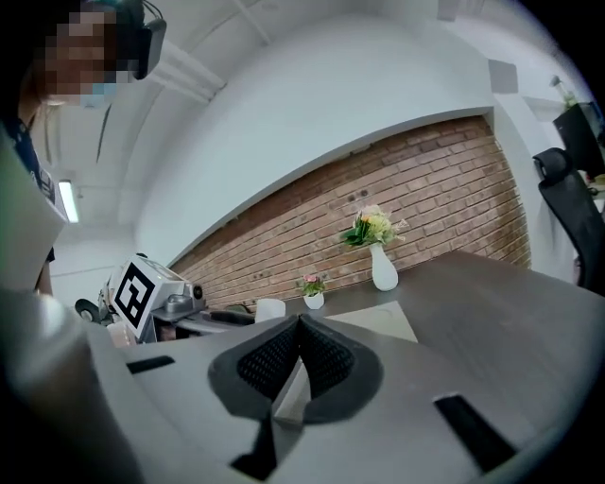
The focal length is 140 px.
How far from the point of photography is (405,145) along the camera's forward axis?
1.891 feet

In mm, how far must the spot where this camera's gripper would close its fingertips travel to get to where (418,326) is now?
370

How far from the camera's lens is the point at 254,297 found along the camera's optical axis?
1012 millimetres

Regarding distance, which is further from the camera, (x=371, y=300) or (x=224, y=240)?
(x=224, y=240)

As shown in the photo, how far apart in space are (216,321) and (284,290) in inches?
31.36

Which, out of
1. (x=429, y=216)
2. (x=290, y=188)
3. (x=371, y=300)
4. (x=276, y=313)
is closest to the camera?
(x=276, y=313)

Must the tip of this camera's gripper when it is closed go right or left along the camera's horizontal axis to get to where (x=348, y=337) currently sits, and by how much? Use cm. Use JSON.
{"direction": "right", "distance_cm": 3.1}

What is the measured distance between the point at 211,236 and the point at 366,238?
48.29 inches

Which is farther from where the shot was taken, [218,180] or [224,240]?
[224,240]

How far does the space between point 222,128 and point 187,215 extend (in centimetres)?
79.5

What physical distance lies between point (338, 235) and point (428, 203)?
50.6cm

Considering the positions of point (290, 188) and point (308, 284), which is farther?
point (290, 188)

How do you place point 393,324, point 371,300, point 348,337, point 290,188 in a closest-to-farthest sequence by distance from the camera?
point 348,337 → point 393,324 → point 371,300 → point 290,188

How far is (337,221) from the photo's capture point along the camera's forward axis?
751 millimetres

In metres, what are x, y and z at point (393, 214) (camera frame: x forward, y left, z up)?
(0.644, -0.463, 0.150)

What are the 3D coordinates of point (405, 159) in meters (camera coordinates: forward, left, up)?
(0.589, -0.539, 0.443)

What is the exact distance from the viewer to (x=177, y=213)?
1.15m

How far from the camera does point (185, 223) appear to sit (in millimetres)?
1091

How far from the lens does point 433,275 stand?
0.44 meters

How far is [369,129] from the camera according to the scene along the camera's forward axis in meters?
0.53

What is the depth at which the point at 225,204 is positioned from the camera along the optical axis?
34.32 inches

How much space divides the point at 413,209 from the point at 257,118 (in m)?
1.07

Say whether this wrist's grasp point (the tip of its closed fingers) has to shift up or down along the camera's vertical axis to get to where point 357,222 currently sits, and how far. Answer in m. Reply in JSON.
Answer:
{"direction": "up", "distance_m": 0.139}

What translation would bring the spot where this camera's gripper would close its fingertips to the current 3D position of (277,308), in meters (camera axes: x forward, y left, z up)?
(0.053, 0.022, -0.024)

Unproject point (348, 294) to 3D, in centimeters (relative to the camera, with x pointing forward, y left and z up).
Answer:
(65.1, -22.2, -24.6)

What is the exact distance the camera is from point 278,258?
904mm

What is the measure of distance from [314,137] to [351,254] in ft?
2.10
